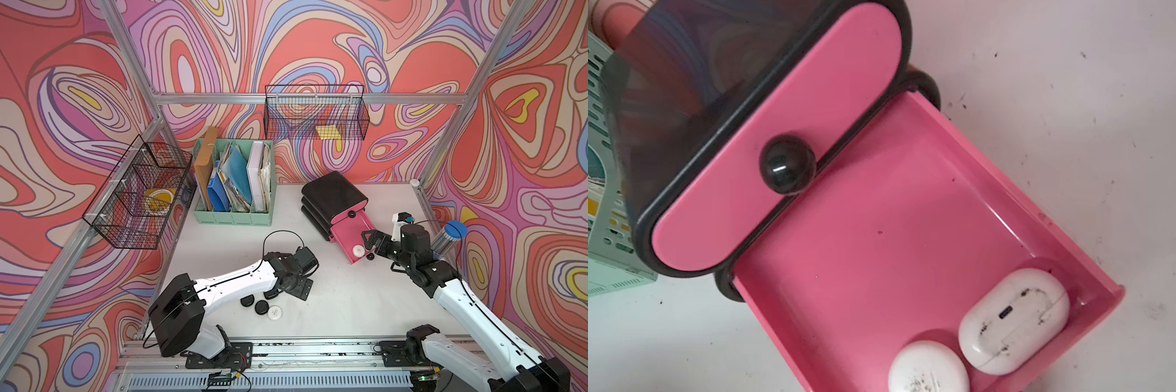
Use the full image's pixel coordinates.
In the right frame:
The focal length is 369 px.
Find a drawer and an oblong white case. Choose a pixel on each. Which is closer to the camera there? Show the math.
Drawer: pixel (854, 235), depth ≈ 27.0 cm
Oblong white case: pixel (1011, 320), depth ≈ 21.1 cm
Comparison: 21.1 < 27.0
Closer to the camera: oblong white case
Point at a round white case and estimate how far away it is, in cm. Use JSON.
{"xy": [927, 384], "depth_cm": 22.3}
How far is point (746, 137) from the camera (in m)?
0.193
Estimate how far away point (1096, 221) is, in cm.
26.0
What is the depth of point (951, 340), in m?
0.240
